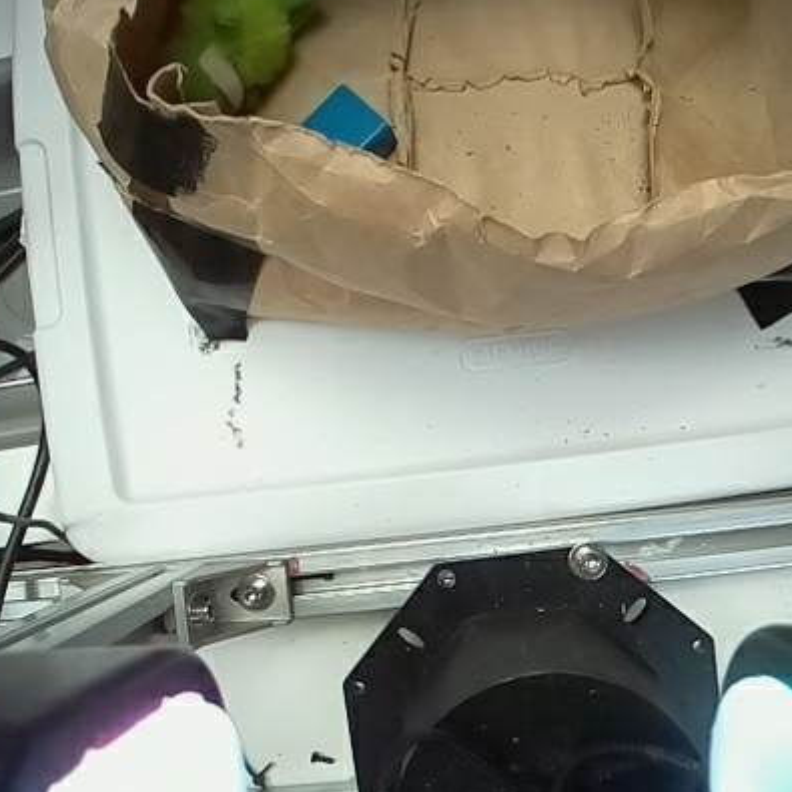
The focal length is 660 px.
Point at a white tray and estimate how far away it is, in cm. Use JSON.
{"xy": [301, 434], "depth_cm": 29.8}
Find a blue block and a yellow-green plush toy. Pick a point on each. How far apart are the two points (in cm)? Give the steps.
Blue block: at (347, 119), depth: about 27.1 cm
Yellow-green plush toy: at (239, 19), depth: about 24.7 cm
Gap in the image plane: about 4.9 cm
Depth gap = 27.1 - 24.7 = 2.4 cm
Total distance = sqrt(gap in the image plane^2 + depth gap^2) = sqrt(4.9^2 + 2.4^2) = 5.5 cm
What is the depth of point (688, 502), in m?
0.291
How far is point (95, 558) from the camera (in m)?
0.302
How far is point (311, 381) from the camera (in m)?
0.298
